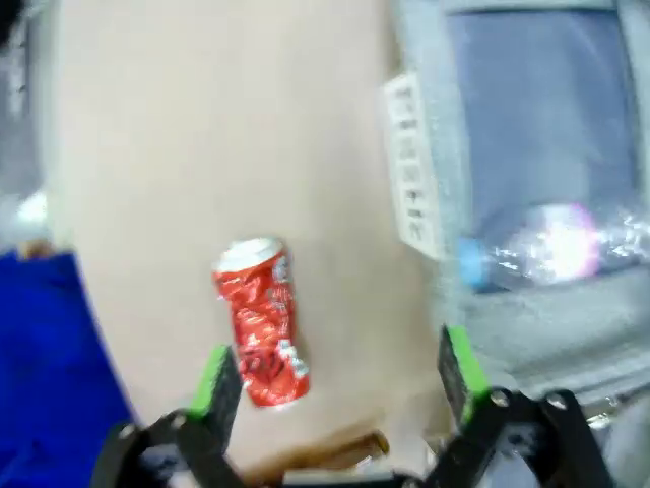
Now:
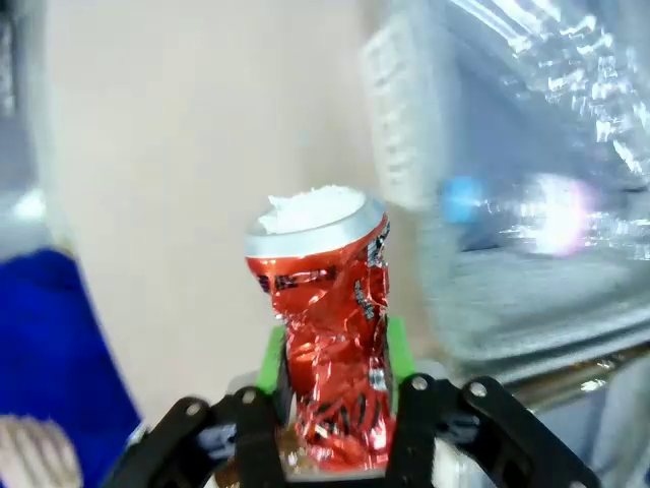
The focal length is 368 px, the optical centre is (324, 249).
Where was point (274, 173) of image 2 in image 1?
[293, 210]
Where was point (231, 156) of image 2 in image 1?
[249, 190]
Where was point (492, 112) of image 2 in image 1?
[511, 155]
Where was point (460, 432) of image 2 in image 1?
on the gripper
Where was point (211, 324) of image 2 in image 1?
hidden
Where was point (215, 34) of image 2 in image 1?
[236, 65]
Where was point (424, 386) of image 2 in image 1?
on the gripper
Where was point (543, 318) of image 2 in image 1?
[553, 361]
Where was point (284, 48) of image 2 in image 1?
[306, 83]
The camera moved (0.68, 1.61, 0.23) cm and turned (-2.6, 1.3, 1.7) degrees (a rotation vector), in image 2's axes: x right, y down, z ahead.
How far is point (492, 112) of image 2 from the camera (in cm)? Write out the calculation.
In image 1: (511, 155)
Lens distortion: too large to triangulate
Depth by eye ≈ 23.5 cm
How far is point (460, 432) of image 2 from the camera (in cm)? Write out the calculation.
In image 1: it moves with the camera, so can't triangulate
Depth by eye ≈ 9.8 cm
